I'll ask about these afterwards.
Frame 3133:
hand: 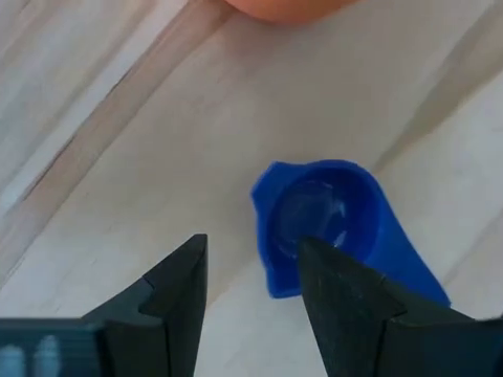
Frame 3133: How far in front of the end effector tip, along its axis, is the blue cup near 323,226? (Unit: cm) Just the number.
3.3

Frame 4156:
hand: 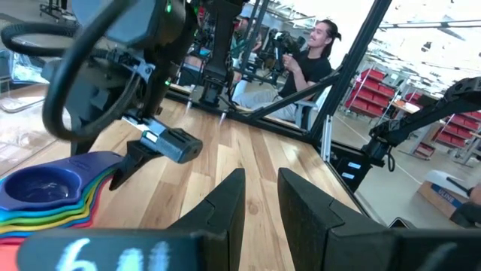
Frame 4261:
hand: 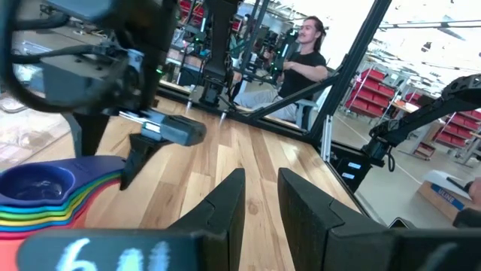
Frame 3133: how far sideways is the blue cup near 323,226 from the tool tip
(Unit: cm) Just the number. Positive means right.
3.1

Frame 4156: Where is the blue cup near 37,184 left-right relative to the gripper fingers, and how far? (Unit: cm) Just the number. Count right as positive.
-18.8

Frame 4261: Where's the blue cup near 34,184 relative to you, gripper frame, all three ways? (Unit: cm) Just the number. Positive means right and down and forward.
-18.9, 5.3, 8.3

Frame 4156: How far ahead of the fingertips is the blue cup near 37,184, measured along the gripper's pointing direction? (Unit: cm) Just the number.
8.6

